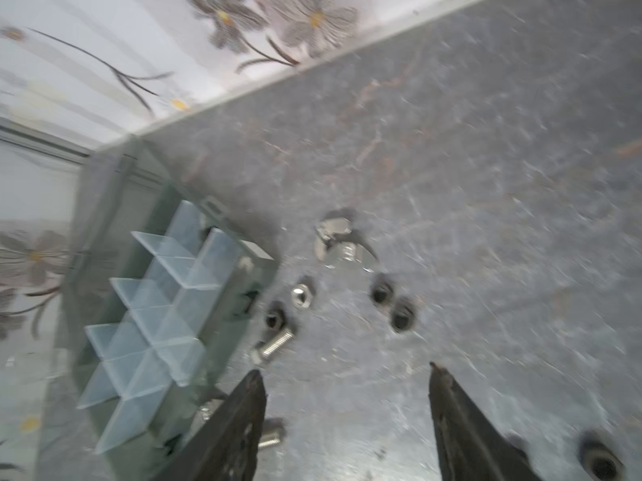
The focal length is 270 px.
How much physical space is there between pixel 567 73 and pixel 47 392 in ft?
2.834

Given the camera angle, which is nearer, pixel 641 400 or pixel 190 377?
pixel 641 400

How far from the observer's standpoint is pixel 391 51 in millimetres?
297

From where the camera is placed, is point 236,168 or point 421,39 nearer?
point 421,39

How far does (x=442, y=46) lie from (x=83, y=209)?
2.242 ft

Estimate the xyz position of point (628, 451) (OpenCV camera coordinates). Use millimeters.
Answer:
(210, 136, 171)

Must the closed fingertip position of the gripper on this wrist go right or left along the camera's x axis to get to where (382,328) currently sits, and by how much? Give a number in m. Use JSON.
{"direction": "right", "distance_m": 0.053}

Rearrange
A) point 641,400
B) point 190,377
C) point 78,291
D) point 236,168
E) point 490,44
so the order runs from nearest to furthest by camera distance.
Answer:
1. point 641,400
2. point 490,44
3. point 190,377
4. point 236,168
5. point 78,291

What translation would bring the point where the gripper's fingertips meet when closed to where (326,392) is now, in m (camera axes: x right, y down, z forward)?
(0.000, 0.098, 0.187)

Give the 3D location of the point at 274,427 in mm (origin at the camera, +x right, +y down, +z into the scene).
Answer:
(-48, 190, 308)

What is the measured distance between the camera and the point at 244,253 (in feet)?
0.991

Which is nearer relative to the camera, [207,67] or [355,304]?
[355,304]

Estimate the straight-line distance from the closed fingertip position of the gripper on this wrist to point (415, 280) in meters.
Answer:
0.179

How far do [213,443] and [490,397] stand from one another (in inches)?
9.17

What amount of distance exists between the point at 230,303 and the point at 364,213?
6.58 inches

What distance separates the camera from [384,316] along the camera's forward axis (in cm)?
26.4

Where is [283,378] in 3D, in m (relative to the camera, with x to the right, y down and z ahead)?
(-0.039, 0.142, 0.310)

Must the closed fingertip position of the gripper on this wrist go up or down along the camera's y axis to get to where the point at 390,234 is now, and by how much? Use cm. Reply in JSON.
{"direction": "up", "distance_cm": 5.3}

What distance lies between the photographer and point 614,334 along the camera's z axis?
7.13 inches

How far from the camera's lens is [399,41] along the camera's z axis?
29.4 cm

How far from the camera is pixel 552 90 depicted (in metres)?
0.217

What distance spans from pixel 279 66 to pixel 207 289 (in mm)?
306

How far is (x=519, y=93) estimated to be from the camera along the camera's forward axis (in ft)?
0.752

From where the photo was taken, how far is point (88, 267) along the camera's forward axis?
53.0 cm

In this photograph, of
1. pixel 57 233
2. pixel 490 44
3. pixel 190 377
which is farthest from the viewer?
pixel 57 233

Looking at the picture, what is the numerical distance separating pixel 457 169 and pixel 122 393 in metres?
0.437

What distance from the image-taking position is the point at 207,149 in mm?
425
